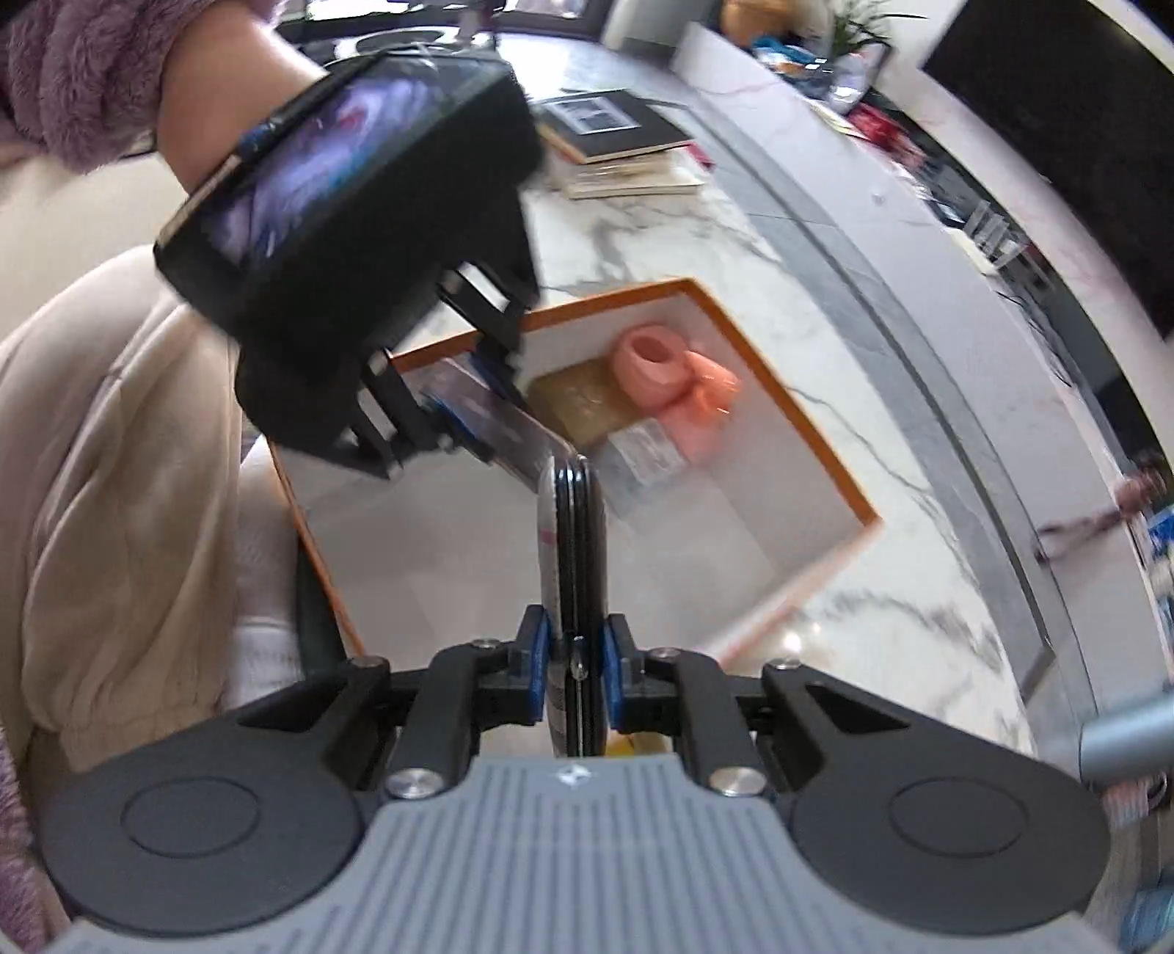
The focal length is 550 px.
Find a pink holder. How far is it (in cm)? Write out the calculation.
Pixel: (650, 365)
Opposite edges: (631, 329), (675, 400)
Span in the image = √((675 - 631)² + (400 - 329)²) = 84 px
Actual span ≈ 6.0 cm
Distance = focal length · actual span / span in the image = 550 · 6.0 / 84 = 39.3 cm
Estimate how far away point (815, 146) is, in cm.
159.5
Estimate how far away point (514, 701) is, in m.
0.091
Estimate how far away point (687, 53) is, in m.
1.933
